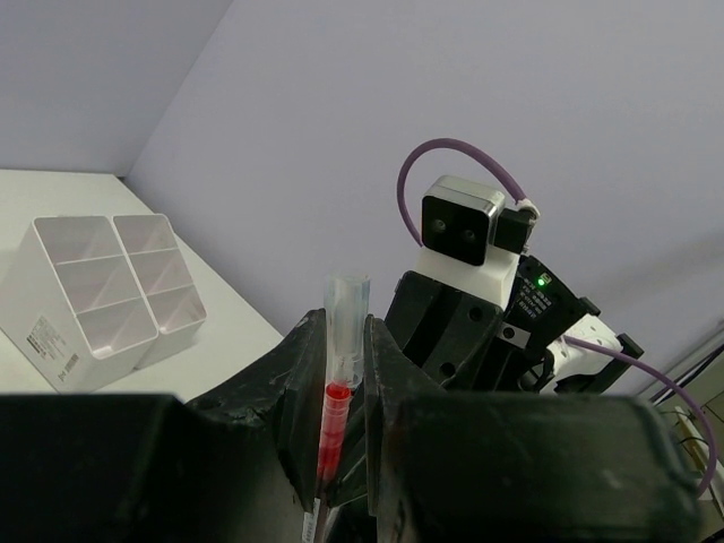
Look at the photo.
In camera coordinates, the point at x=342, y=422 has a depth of 0.164 m.
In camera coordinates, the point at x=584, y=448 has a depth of 0.032 m.
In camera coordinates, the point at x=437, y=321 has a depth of 0.246 m.
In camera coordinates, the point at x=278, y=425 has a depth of 0.069 m.
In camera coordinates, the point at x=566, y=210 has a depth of 0.720 m.
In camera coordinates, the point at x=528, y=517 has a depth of 0.029 m.
